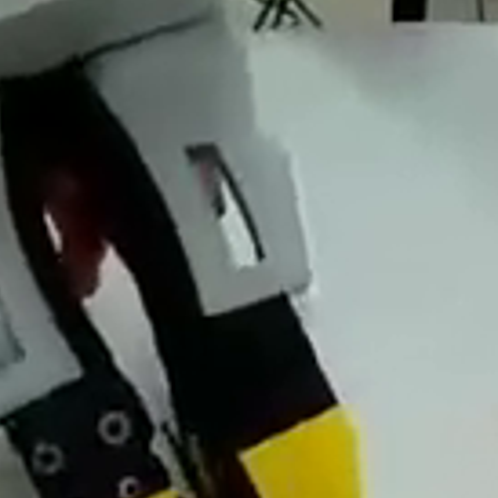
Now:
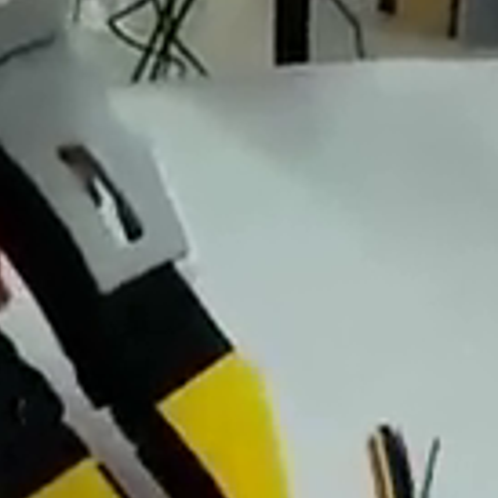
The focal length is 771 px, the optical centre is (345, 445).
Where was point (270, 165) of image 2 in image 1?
[404, 122]
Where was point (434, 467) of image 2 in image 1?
out of view
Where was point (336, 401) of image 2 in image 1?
[490, 369]
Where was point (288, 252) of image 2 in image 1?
[431, 212]
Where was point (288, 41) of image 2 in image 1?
out of view
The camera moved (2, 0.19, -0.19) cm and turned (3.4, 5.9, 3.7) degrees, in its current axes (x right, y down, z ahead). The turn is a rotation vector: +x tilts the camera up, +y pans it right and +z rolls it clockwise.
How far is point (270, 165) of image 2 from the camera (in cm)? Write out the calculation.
Match in image 1: (404, 122)
Lens distortion: too large to triangulate
Depth ≈ 37.0 cm
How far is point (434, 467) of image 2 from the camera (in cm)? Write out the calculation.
Match in image 1: out of view, so can't triangulate
Depth ≈ 19.9 cm
